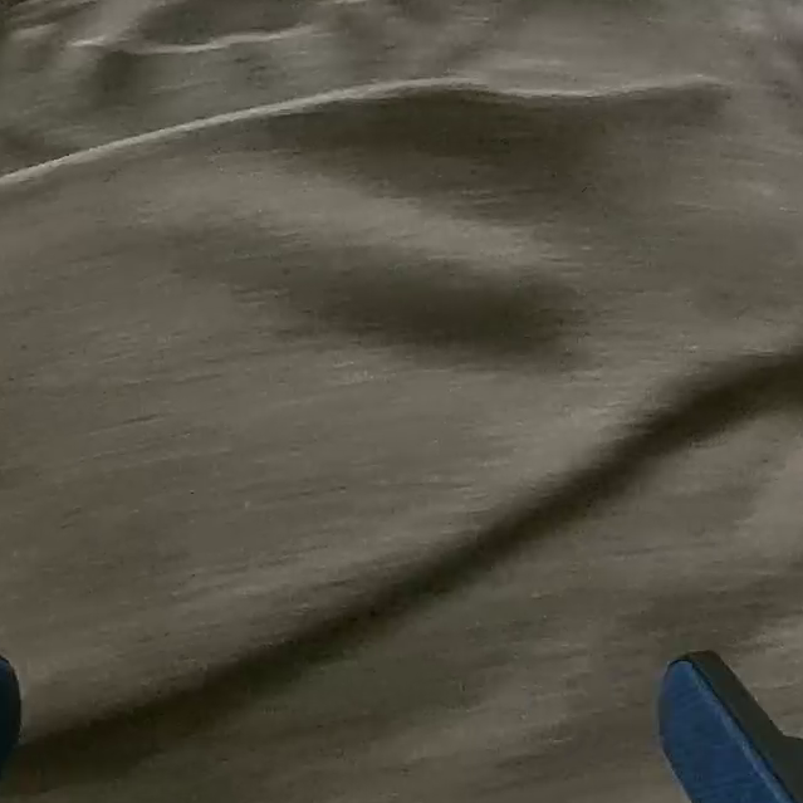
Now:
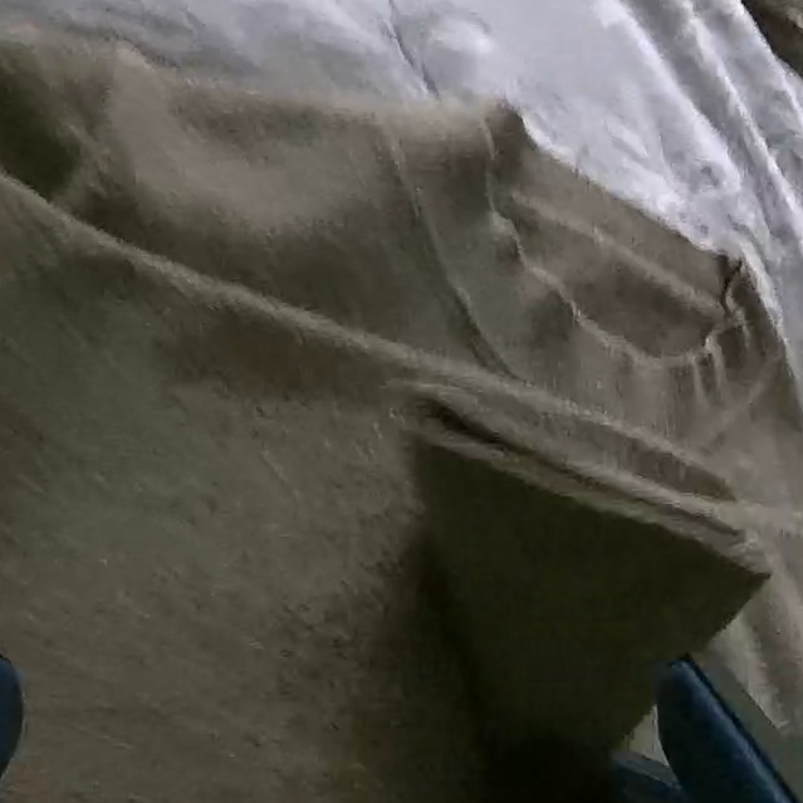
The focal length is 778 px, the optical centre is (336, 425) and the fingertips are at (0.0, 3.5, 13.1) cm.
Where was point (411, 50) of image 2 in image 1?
out of view
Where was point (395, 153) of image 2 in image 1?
out of view
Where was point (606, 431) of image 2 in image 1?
[215, 129]
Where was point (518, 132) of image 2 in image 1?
out of view
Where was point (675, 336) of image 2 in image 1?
out of view
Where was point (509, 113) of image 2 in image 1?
out of view
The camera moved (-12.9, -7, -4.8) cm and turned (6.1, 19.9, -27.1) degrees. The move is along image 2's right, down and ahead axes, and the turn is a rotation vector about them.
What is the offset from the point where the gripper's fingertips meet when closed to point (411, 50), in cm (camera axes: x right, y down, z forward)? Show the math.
In image 1: out of view, so can't triangulate
Depth by eye ≈ 21.6 cm
Right of the camera ≈ 2.3 cm
Down from the camera ≈ -11.4 cm
From the fingertips = (right, down, depth) - fingertips = (2.3, -11.4, 21.6) - (0.0, 3.5, 13.1) = (2.3, -14.9, 8.5) cm
Would the fingertips close on that exact spot? no
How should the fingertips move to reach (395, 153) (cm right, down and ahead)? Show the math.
In image 1: out of view, so can't triangulate
Depth by eye ≈ 18.8 cm
Right of the camera ≈ 1.5 cm
Down from the camera ≈ -6.9 cm
From the fingertips = (right, down, depth) - fingertips = (1.5, -6.9, 18.8) - (0.0, 3.5, 13.1) = (1.5, -10.4, 5.7) cm
Would the fingertips close on that exact spot? no
